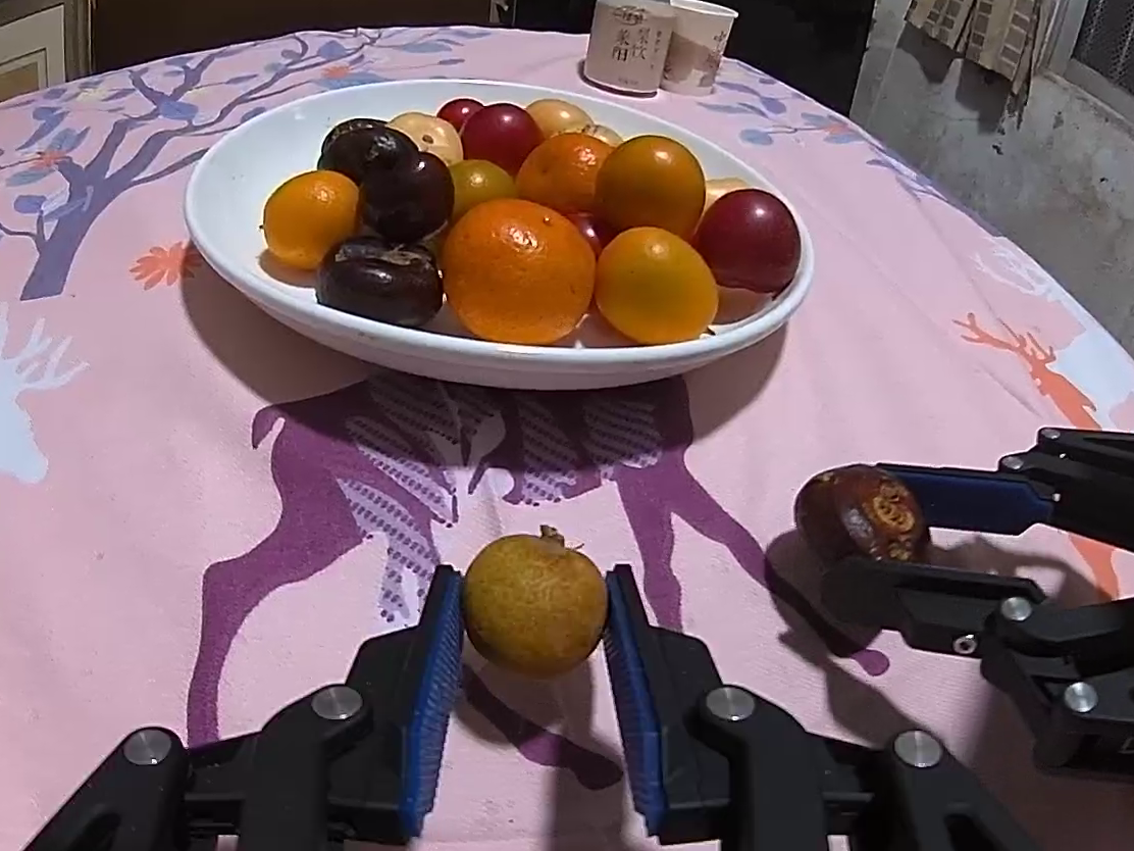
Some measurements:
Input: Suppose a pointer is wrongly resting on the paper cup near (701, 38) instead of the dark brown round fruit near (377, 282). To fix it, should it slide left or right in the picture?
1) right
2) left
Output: 2
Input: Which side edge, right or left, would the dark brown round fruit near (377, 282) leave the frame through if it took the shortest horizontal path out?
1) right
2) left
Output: 2
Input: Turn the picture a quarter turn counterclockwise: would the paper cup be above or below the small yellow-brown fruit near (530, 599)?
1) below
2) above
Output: 2
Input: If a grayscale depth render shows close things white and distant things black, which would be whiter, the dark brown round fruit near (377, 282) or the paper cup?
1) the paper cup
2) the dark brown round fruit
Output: 2
